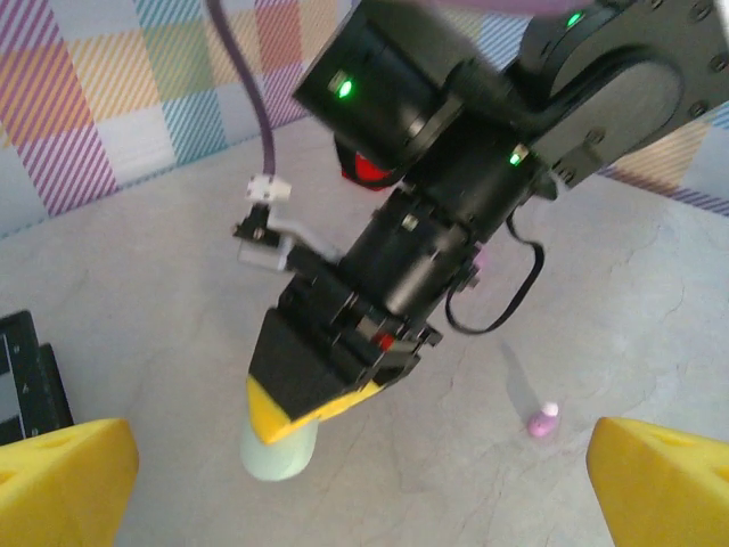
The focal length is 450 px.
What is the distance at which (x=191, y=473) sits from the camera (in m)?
0.29

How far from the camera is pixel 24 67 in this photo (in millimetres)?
454

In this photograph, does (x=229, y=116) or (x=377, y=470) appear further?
(x=229, y=116)

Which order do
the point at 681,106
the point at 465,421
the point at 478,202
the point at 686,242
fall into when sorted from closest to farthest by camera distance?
the point at 681,106, the point at 478,202, the point at 465,421, the point at 686,242

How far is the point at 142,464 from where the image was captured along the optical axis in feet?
0.97

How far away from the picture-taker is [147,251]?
468 millimetres

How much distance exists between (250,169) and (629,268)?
479 mm

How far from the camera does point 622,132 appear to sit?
0.17 metres

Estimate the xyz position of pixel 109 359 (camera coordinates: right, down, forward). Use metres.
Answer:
(-0.202, 0.069, 0.361)

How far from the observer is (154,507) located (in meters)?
0.28

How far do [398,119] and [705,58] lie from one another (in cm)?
11.5

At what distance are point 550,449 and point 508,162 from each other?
214 millimetres

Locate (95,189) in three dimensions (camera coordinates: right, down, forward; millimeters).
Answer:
(-331, -107, 558)

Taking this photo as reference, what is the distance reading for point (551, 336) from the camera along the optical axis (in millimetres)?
393

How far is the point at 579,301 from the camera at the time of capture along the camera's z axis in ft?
1.41

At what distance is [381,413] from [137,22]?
0.52 m

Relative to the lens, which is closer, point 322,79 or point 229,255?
point 322,79
